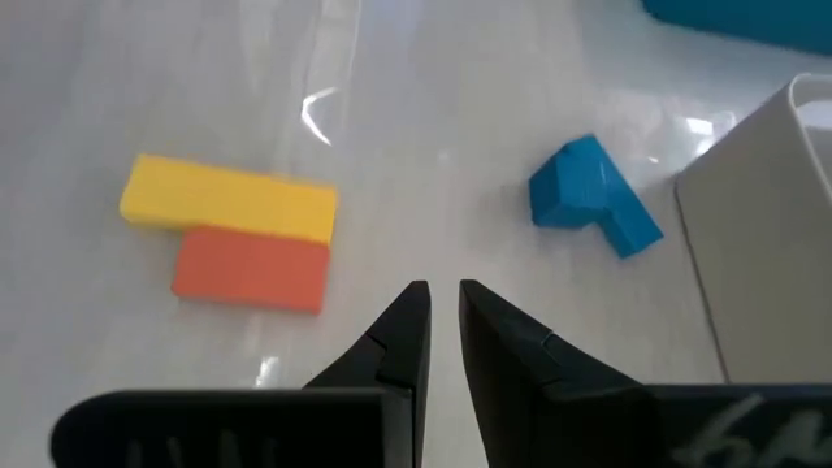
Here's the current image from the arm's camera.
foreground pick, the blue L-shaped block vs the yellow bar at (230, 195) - the yellow bar
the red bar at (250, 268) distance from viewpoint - 7 in
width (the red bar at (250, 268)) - 1 in
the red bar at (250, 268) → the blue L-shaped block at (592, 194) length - 7 in
